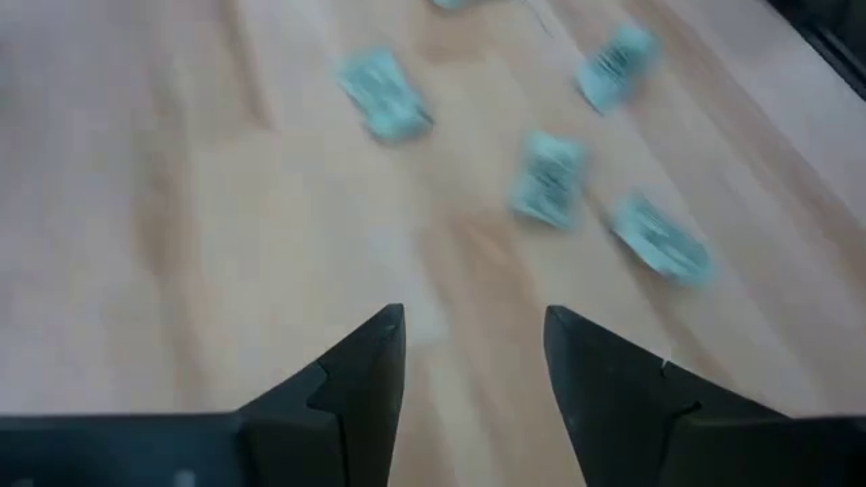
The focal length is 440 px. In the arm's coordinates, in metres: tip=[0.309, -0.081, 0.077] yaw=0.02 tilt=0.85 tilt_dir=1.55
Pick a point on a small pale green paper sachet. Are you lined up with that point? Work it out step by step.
Small pale green paper sachet: at (374, 83)
Spot straight below the gripper: (454, 384)
Gap right in the picture ≈ -0.040 m
Gap up in the picture ≈ 0.150 m
Picture right, in the arm's axes = (cos(yaw), sin(yaw)) = (cos(0.02), sin(0.02)) = (1.000, 0.020)
Picture up, in the arm's axes = (-sin(yaw), cos(yaw)) = (-0.020, 1.000)
Move = gap right * picture right + gap up * picture up = -0.040 * (1.000, 0.020) + 0.150 * (-0.020, 1.000) = (-0.043, 0.149) m
New position = tip + move = (0.309, -0.081) + (-0.043, 0.149) = (0.266, 0.068) m
Distance to move = sqrt((-0.043)^2 + 0.149^2) = 0.155 m
Lined up (within 0.02 m)? 0.155 >= 0.02, so no
